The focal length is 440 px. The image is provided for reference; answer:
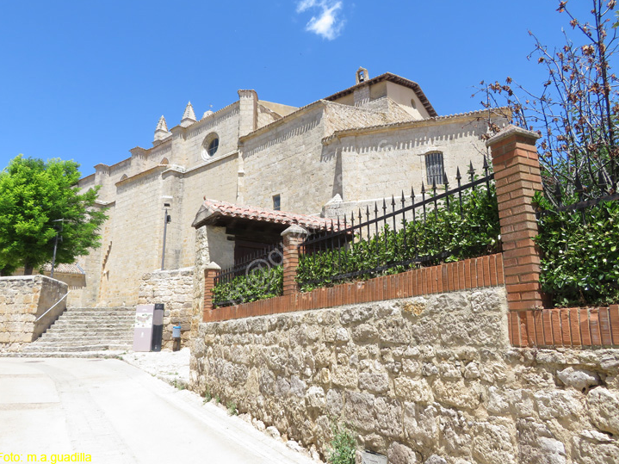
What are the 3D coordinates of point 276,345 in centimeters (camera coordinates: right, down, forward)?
(-43, 150, 585)

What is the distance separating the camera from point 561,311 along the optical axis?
8.99ft

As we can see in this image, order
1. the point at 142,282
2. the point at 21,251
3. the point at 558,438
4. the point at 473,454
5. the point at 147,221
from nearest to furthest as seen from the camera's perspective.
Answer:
the point at 558,438, the point at 473,454, the point at 142,282, the point at 21,251, the point at 147,221

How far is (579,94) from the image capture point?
4737mm

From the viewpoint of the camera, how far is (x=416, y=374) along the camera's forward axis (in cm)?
375

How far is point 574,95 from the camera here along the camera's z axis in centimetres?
476

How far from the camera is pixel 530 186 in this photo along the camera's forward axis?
10.4 feet

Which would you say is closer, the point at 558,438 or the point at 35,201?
the point at 558,438

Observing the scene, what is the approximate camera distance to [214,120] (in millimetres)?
28839

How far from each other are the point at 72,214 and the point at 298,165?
11308 mm

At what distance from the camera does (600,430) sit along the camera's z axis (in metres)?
2.51

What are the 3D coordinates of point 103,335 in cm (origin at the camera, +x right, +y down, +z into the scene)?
(-746, 375, 1610)

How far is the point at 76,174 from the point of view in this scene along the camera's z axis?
2375 centimetres

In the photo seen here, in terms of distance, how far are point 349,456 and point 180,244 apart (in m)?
26.0

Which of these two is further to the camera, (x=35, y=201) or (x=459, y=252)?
(x=35, y=201)

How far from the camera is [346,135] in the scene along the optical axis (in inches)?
791

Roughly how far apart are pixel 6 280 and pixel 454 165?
58.1 feet

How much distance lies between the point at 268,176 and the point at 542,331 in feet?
71.8

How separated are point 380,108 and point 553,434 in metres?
22.4

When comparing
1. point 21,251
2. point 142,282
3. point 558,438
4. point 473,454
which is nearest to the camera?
point 558,438

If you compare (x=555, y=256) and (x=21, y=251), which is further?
(x=21, y=251)

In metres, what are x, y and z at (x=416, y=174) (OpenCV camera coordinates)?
(4.61, -2.50, 19.12)

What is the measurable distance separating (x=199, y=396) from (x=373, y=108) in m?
19.3
